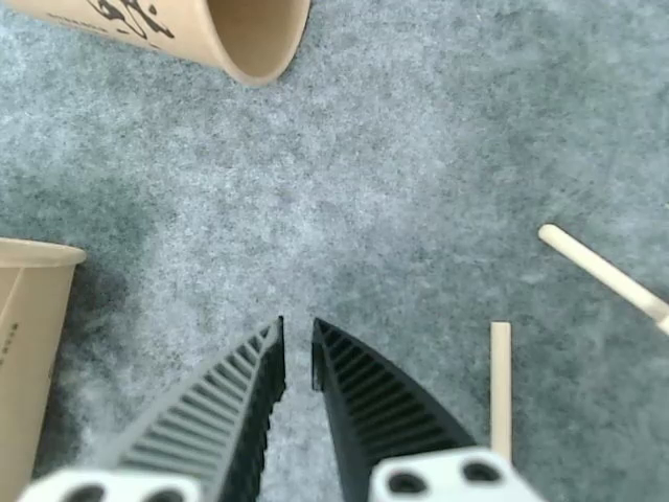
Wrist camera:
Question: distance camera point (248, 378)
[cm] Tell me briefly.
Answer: About 10.3 cm from the camera.

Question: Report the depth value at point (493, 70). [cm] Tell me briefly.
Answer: About 15.6 cm from the camera.

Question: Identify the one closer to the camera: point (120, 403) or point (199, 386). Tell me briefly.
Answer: That would be point (199, 386).

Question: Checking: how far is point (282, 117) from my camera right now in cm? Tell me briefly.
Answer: The depth is 16.2 cm.

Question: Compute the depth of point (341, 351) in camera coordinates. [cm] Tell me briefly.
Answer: Close to 11.3 cm.

